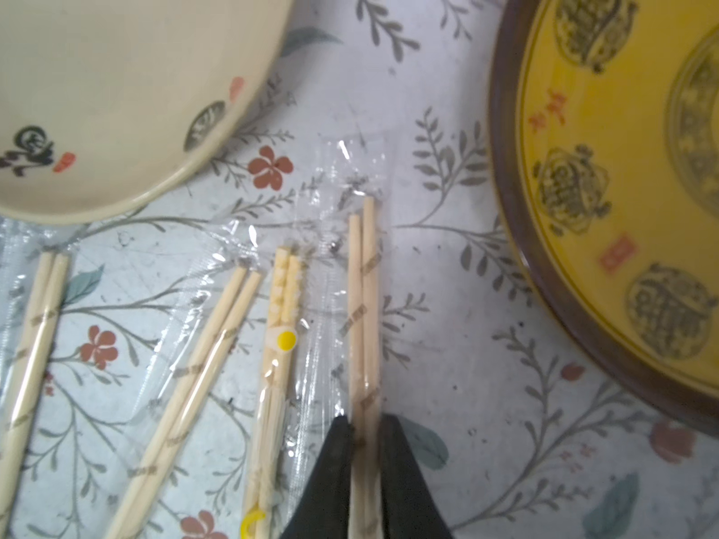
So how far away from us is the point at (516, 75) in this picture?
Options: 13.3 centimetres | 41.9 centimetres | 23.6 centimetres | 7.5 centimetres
7.5 centimetres
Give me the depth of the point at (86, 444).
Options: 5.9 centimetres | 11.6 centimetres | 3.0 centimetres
11.6 centimetres
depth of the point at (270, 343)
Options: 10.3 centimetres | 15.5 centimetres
10.3 centimetres
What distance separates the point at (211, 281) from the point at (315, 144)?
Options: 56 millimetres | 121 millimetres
56 millimetres
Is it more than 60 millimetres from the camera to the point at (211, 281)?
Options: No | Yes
Yes
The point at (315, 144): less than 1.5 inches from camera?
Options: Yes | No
No
